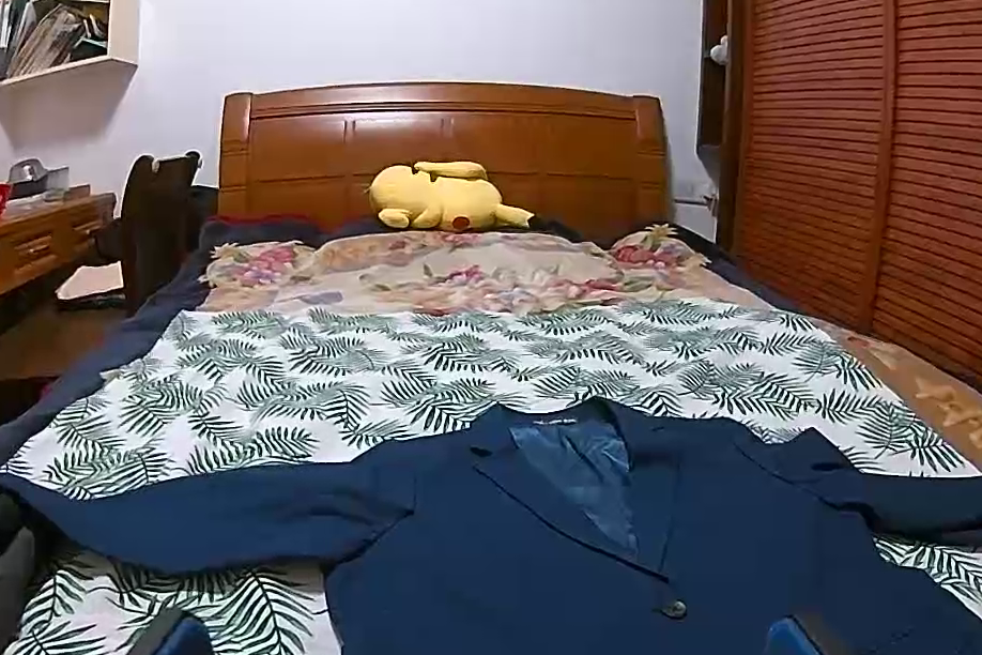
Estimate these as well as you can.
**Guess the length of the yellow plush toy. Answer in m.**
0.38 m.

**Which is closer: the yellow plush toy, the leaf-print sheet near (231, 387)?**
The leaf-print sheet.

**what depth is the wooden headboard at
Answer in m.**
1.99 m.

